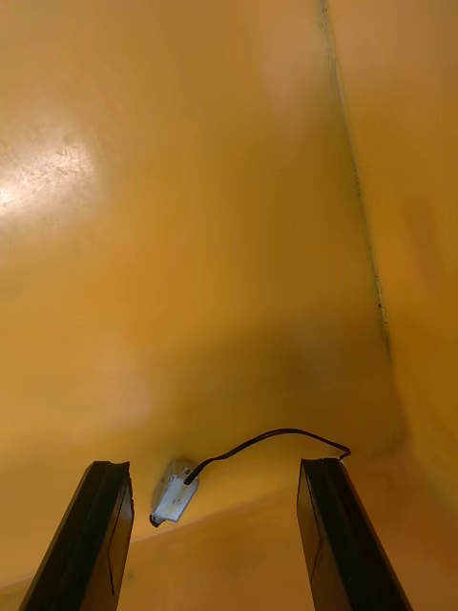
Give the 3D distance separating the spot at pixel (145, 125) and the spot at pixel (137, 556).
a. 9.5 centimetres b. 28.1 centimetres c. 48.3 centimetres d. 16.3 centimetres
d.
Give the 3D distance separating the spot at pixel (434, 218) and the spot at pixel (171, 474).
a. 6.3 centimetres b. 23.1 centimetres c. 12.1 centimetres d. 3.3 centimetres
c.
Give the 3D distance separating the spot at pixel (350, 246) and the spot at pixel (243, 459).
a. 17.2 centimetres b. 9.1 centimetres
b.
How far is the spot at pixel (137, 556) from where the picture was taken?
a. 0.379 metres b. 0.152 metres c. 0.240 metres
b.
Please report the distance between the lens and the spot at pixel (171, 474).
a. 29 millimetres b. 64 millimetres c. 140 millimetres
c.
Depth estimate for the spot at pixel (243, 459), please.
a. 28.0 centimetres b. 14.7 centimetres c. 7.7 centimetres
b.
